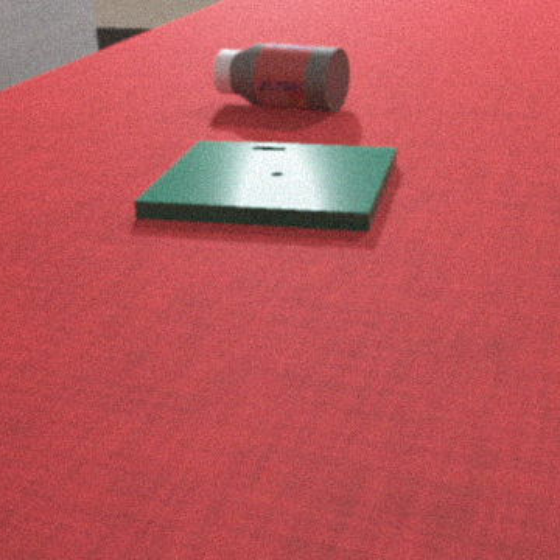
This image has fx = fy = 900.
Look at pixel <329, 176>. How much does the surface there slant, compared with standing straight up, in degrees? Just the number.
90

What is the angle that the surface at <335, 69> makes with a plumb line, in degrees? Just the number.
1

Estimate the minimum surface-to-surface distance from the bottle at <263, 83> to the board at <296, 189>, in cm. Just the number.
8.3

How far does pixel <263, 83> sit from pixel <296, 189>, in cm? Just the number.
17.5

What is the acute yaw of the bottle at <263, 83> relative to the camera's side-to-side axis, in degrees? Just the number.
27

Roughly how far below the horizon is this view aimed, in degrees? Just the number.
26

